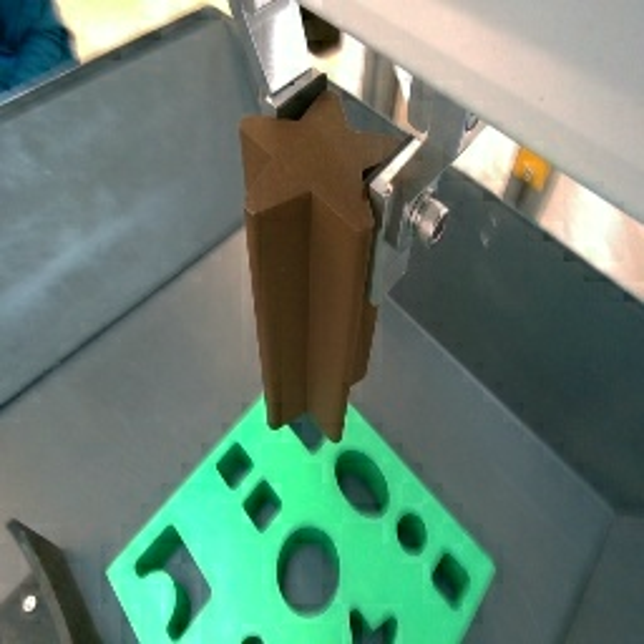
Tell me the distance between the camera and point (51, 433). Tell me briefly. -> Depth: 42.2 centimeters.
Camera distance of point (554, 122)? Tell me briefly. -> The camera is 6.8 centimeters from point (554, 122).
How far does the camera sit from point (99, 401)? Tell me briefly. -> I'd say 44.0 centimeters.
How far is point (554, 122) located from point (587, 330)? Tell me briefly. -> About 34.0 centimeters.
Would point (345, 21) be farther from the viewpoint than point (587, 330)? -> No
Along the optical axis, what's the offset from point (368, 393) to point (235, 147)? Tell me briefly. -> 9.5 centimeters behind.
